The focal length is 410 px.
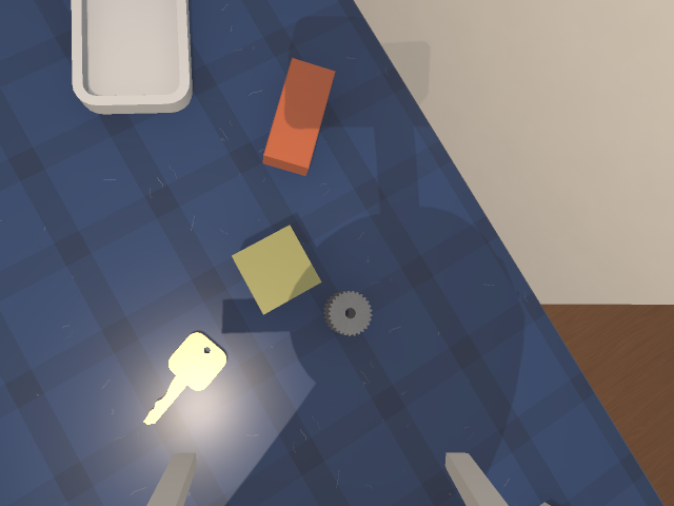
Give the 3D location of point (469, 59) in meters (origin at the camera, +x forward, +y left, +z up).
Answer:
(0.629, -0.192, 0.286)

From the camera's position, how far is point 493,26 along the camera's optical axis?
0.564 metres

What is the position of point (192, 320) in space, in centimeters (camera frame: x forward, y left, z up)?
(23.8, 8.8, -4.1)

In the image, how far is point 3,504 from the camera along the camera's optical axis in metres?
0.205

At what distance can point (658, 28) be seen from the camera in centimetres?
41.6

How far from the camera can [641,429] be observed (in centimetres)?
121.5

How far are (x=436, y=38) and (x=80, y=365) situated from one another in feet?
2.191

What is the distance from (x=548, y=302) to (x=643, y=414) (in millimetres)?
738

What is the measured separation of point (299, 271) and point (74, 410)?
152 mm

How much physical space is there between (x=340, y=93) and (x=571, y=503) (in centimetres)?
29.9

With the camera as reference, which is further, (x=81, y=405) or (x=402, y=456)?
(x=402, y=456)

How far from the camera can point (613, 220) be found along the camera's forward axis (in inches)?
22.39

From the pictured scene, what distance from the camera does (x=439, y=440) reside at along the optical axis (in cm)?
26.0

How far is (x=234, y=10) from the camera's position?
26.6 centimetres

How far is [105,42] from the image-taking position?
0.243 m
